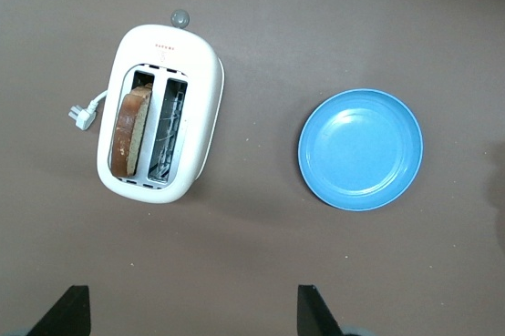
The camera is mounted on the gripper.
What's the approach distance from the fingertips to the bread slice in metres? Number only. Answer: 0.223
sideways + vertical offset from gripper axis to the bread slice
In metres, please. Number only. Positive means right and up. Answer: -0.086, 0.067
